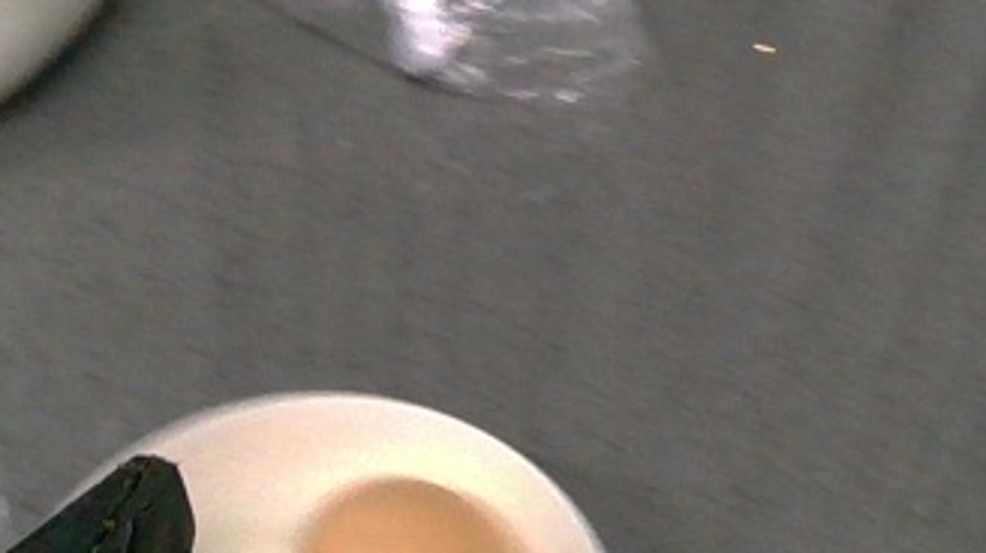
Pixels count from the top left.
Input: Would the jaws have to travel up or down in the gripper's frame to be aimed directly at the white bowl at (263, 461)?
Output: down
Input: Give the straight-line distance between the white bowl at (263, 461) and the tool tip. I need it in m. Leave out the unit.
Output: 0.198
